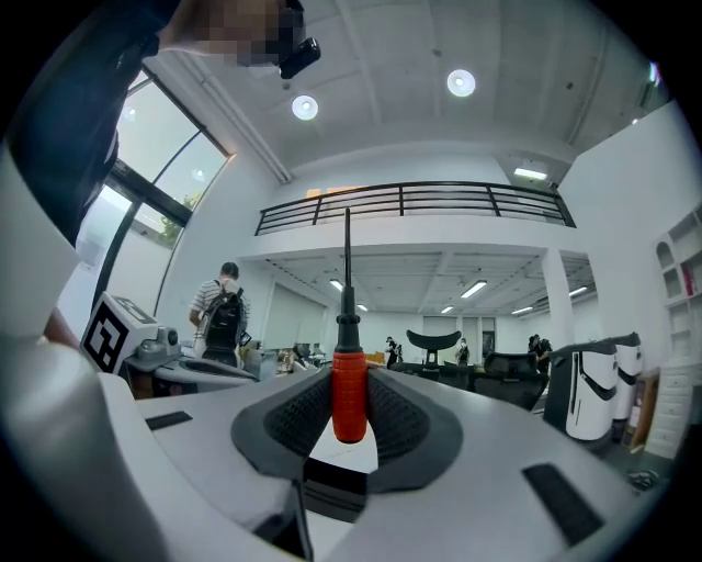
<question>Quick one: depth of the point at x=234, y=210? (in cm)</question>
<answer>276.3</answer>
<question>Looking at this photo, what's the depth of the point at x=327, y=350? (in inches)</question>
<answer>257.9</answer>
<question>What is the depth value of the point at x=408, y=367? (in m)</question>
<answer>0.907</answer>
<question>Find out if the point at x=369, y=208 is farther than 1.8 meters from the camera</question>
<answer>Yep.</answer>
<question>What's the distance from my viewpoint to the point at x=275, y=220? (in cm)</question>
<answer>318.1</answer>
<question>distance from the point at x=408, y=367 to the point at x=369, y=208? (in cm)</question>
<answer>249.0</answer>
